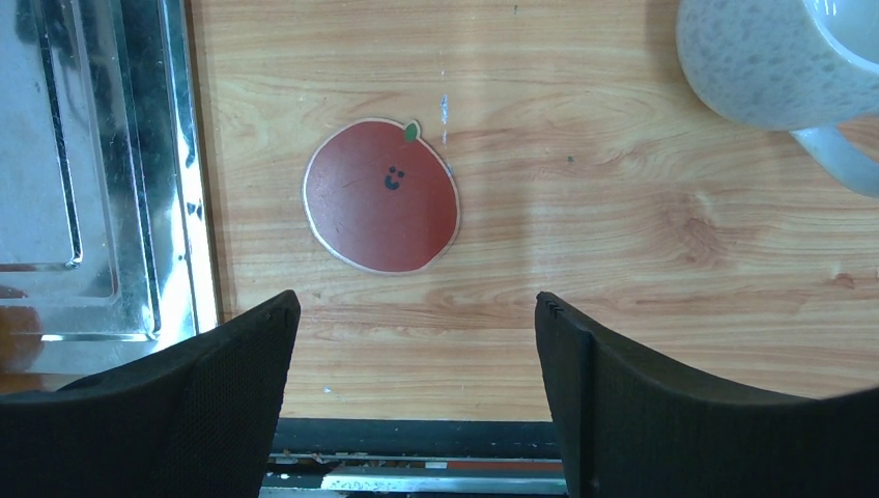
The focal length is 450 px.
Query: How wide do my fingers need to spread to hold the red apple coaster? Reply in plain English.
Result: Approximately 3.2 inches.
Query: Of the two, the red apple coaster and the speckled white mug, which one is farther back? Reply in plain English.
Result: It would be the red apple coaster.
